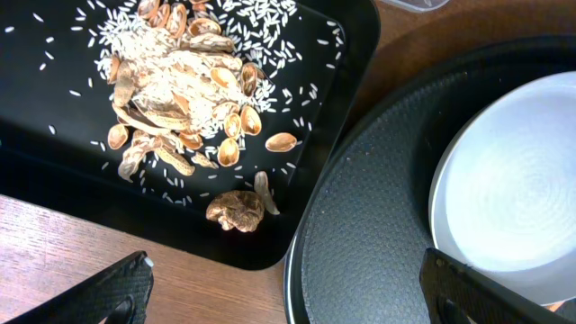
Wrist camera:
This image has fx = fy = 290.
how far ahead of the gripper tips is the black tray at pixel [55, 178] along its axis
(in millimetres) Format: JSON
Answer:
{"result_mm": 102}
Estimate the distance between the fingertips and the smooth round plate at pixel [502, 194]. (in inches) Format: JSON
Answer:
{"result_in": 8.7}
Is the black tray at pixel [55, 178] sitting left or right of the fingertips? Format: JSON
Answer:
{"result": "left"}
